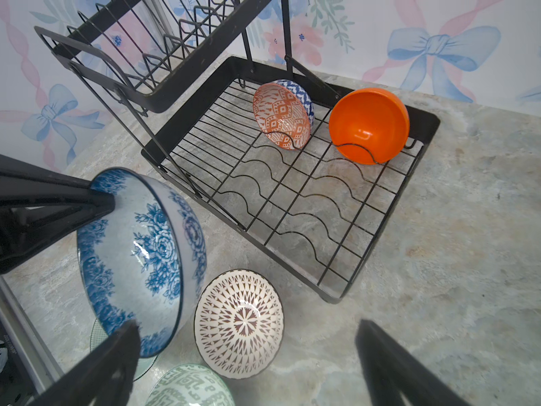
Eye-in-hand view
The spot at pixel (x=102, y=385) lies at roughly 7cm from the camera.
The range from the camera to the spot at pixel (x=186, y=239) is 12cm.
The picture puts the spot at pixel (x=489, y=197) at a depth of 35cm.
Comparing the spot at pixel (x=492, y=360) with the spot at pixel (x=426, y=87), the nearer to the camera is the spot at pixel (x=492, y=360).
